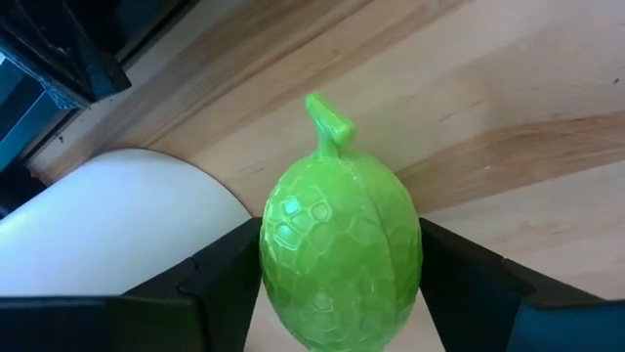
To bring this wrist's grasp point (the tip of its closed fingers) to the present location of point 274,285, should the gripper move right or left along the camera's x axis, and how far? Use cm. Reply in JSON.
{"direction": "left", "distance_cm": 2.1}

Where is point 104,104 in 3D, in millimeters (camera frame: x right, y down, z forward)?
(-79, -28, 117)

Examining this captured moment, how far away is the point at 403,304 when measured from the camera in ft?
0.272

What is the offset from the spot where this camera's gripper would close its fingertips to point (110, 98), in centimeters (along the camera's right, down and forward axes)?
(-8.5, -4.9, 0.5)

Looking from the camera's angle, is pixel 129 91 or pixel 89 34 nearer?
pixel 89 34

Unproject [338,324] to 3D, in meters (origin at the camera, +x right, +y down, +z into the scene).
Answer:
(0.006, 0.036, 0.079)

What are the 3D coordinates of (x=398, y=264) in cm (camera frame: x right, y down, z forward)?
(2.1, 2.2, 8.0)

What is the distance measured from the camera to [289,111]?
0.100 m

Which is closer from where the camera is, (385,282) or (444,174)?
(385,282)

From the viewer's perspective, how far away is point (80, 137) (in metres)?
0.130

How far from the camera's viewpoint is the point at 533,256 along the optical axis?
0.356ft

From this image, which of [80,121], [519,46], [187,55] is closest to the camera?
[519,46]

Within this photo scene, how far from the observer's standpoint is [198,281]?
0.063 meters

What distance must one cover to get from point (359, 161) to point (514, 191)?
0.167 feet

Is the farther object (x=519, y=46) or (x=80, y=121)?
(x=80, y=121)

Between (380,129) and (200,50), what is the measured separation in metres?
0.059

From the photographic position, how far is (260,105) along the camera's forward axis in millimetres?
101

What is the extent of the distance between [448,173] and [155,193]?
0.100m

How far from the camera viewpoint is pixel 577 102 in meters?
0.079

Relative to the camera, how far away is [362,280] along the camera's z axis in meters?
0.077

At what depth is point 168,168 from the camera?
0.394 feet

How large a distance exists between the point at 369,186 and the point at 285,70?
0.137 ft

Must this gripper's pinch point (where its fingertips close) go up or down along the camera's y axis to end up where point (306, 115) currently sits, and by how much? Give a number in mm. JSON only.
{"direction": "up", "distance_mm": 39}

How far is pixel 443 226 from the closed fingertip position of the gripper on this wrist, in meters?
0.035

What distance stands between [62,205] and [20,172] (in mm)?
76

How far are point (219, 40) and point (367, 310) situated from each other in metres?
0.085

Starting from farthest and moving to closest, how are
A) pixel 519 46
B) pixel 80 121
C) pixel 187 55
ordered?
pixel 80 121 → pixel 187 55 → pixel 519 46
